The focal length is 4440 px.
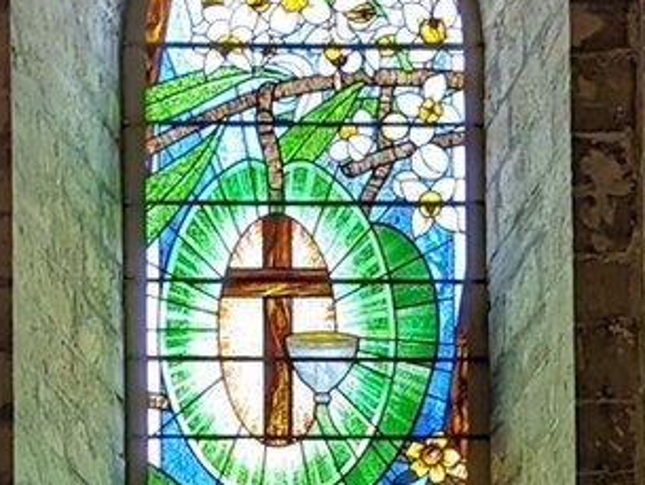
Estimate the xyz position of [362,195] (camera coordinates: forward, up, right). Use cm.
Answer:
(1358, 14, 12)

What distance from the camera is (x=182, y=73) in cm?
1366

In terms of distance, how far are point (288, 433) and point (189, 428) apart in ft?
0.98

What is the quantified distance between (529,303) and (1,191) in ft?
5.55

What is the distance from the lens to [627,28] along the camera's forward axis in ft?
39.5

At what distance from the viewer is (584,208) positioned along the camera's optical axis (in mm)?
11936

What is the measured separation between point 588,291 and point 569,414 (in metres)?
0.34

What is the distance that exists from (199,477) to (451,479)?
0.76 meters

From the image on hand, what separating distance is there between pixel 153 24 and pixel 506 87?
3.91ft

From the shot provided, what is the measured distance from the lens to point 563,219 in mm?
12193

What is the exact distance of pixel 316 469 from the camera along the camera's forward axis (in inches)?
526

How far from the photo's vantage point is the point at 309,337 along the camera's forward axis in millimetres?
13466

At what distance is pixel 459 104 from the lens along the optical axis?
1358cm

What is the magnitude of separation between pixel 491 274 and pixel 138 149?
115cm

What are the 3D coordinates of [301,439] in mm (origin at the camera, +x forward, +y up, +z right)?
(13359, -592, -64)

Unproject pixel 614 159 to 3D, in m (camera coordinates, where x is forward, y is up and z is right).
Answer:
(11.96, 0.22, 0.79)

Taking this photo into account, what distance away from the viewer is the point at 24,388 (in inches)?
473

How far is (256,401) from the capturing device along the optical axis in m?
13.4
